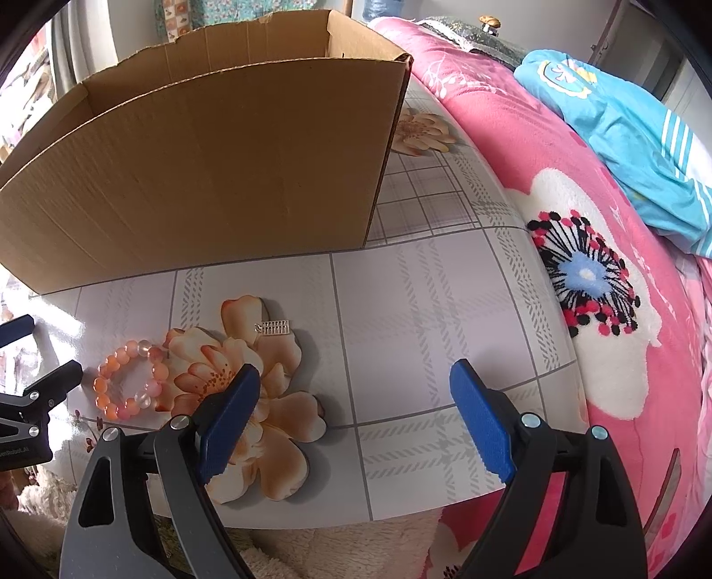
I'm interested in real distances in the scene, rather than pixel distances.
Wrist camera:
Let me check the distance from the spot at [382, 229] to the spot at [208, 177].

about 10.7 cm

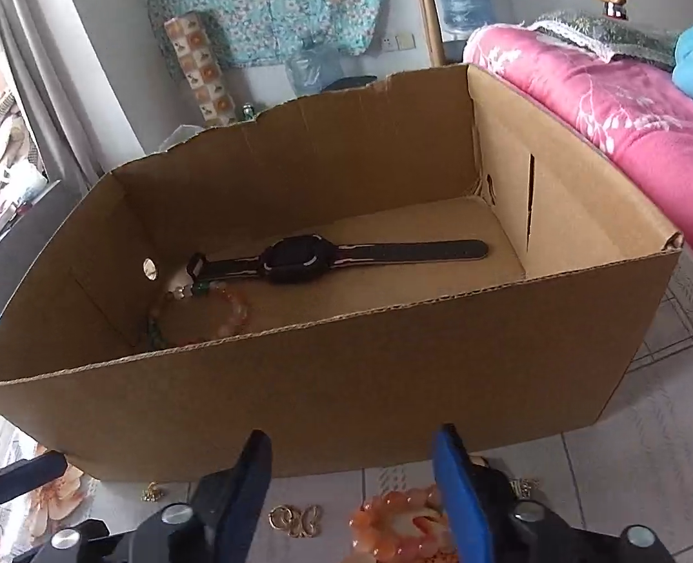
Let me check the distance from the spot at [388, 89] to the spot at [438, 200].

about 10.0 cm

